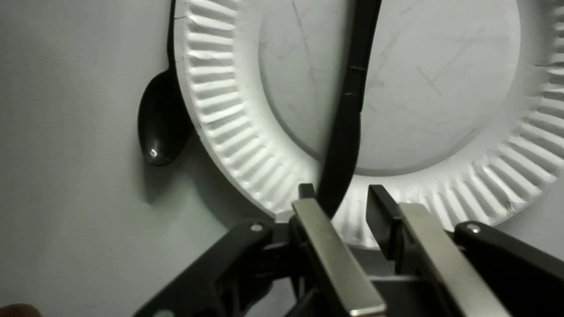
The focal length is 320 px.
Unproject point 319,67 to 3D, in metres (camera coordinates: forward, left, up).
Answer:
(0.187, -0.021, 0.054)

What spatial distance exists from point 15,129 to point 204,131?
0.145 m

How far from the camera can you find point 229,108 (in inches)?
7.43

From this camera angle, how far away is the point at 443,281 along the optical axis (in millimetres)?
85

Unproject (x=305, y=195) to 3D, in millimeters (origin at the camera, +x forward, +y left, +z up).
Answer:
(153, -10, -16)

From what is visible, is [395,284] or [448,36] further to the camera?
[448,36]

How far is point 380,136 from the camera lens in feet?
0.630

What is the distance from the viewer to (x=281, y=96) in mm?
192

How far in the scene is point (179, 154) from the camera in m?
0.212

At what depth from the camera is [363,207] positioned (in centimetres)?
19.4

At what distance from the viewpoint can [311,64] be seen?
187 mm

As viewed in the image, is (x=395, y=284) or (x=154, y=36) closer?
(x=395, y=284)

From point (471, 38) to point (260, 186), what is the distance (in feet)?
0.465

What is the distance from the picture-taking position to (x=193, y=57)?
17.8 centimetres

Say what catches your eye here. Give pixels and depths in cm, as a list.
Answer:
- knife (350, 105): 18.3 cm
- black spoon (163, 119): 19.2 cm

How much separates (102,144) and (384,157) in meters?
0.184

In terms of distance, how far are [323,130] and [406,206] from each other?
0.239ft

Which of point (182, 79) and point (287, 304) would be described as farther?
point (287, 304)
